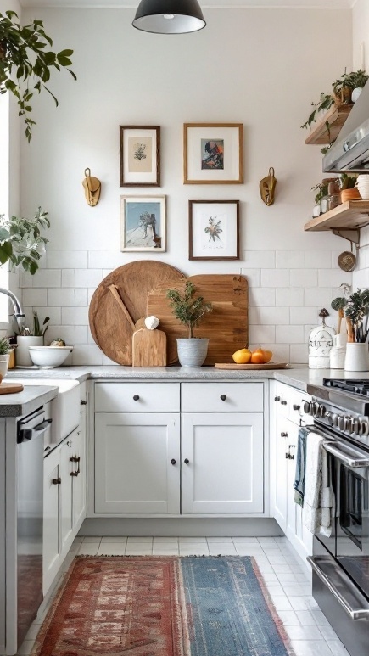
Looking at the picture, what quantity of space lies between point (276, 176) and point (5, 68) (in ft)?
8.01

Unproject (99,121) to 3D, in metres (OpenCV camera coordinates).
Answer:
(-0.50, -1.22, 4.79)

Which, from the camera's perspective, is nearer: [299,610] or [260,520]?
[299,610]

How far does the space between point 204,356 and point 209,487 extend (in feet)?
2.51

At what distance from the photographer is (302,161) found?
4.82m

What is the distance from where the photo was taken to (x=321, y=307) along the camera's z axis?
190 inches

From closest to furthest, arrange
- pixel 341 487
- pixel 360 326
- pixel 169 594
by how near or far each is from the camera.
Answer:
1. pixel 341 487
2. pixel 169 594
3. pixel 360 326

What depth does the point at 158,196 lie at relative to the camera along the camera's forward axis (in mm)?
4786

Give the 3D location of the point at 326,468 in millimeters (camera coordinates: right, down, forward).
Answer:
(498, 495, 2863)

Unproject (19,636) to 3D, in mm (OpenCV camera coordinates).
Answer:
(-519, 970, 2550)

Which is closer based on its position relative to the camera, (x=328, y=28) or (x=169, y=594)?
(x=169, y=594)

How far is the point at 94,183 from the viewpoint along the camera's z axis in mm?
4747

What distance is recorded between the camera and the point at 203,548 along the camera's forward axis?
4.10 m

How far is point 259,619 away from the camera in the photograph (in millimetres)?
3103

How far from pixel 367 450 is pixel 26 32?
1.70m

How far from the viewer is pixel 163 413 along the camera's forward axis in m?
4.24

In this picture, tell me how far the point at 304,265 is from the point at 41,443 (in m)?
2.43

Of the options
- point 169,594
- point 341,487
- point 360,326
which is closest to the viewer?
point 341,487

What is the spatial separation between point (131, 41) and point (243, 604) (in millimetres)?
3245

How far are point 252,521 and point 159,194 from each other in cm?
194

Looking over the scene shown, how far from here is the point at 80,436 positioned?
156 inches

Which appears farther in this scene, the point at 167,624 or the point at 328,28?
the point at 328,28

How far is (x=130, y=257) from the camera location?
480 cm
